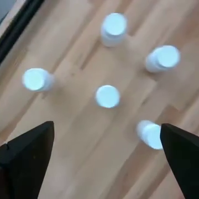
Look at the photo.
**Question:** How far forward must the end effector still travel before its fingertips come level with the pill bottles at (107,96)?
**Answer:** 17.8 cm ahead.

